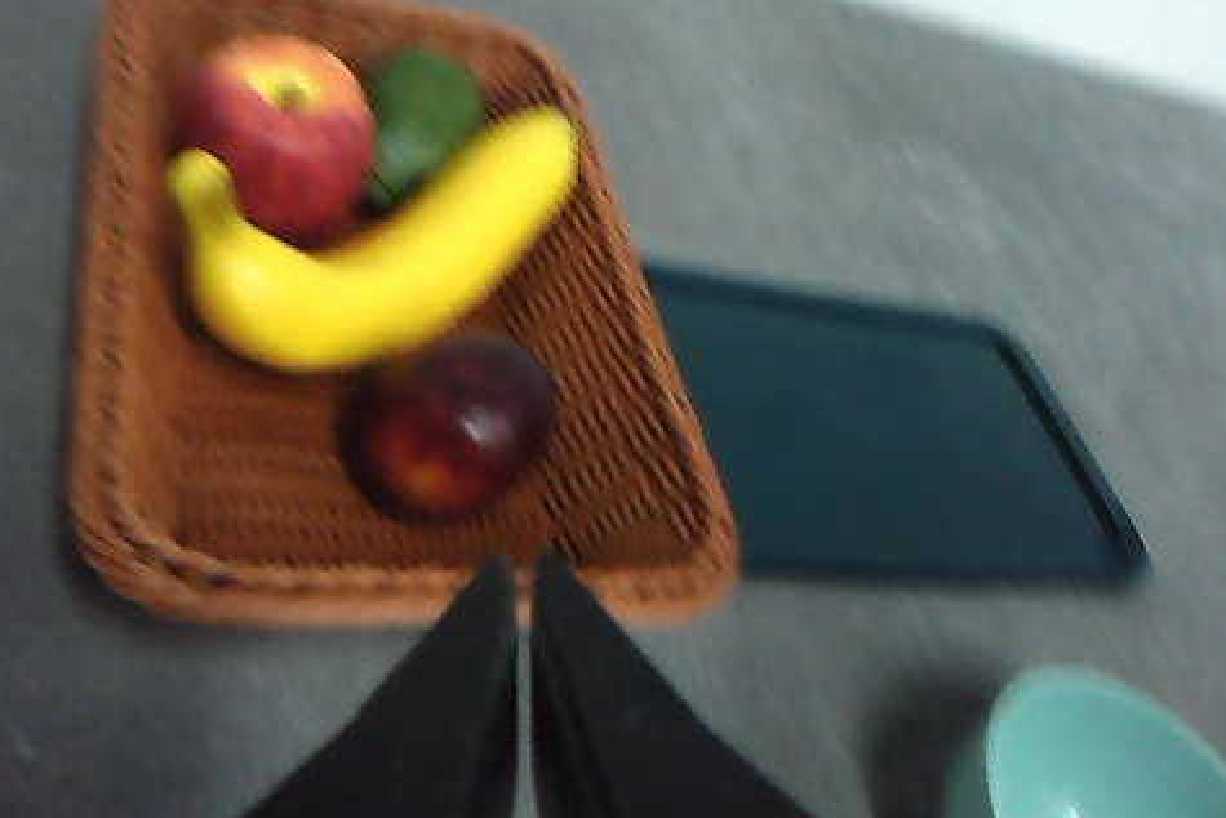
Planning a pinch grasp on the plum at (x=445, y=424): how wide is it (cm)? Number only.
6.9

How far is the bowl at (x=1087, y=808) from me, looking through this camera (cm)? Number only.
41.8

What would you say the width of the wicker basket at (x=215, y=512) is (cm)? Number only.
19.4

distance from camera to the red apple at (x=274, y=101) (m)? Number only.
0.394

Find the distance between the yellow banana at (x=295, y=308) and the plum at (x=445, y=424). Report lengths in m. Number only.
0.060

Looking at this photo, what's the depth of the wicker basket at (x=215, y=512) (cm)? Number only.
35.8

